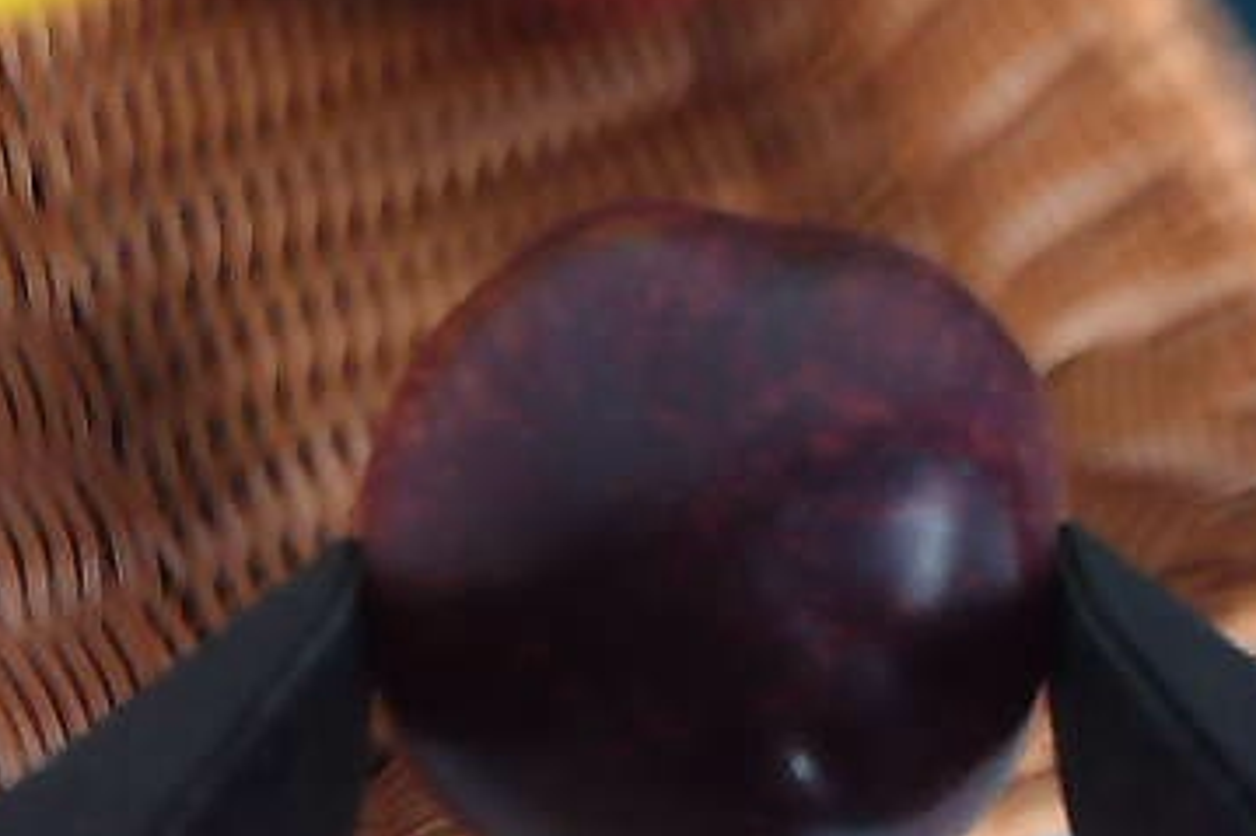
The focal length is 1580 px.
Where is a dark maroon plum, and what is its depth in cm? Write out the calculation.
Pixel: (715, 491)
Opposite edges: (366, 509), (1046, 622)
Size in the image = √((1046 − 366)² + (622 − 509)²) = 689 px
True size ≈ 5.1 cm
Distance = focal length × true size ÷ size in the image = 1580 × 5.1 ÷ 689 = 11.7 cm
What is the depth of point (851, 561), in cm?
10.7
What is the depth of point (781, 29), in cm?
26.9
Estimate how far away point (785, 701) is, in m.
0.105
